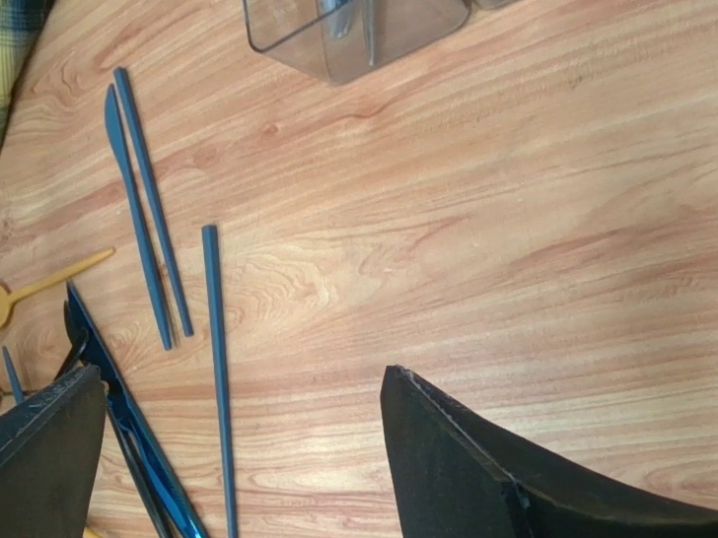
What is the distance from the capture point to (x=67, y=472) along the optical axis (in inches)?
4.22

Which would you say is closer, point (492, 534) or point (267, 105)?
point (492, 534)

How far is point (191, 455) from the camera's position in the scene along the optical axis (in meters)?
0.363

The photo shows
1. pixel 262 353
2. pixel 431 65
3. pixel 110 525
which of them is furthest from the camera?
pixel 110 525

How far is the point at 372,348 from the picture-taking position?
12.14 inches

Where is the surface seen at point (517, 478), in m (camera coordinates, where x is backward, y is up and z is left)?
(-0.083, -0.026, -0.019)

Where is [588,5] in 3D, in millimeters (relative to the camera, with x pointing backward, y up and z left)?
(-271, 102, -87)

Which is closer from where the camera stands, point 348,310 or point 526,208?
point 526,208

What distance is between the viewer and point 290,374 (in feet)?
1.088

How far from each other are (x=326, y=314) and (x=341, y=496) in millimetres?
90

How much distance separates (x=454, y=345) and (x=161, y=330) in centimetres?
18.1

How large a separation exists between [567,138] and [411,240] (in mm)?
75

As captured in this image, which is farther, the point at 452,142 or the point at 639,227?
the point at 452,142

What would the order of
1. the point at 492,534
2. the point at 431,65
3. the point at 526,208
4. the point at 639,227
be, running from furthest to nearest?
the point at 431,65, the point at 526,208, the point at 639,227, the point at 492,534

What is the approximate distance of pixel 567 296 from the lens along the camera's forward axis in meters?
0.267

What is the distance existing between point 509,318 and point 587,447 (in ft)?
0.188

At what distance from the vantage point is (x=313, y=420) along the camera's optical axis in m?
0.323

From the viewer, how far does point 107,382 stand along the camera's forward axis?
15.81 inches

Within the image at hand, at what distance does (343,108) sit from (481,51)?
6.9 centimetres

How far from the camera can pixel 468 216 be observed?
11.38 inches

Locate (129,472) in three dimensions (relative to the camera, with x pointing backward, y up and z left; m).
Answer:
(-0.383, -0.131, 0.146)

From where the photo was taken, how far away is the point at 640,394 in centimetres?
25.3

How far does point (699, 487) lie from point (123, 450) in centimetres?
30.9
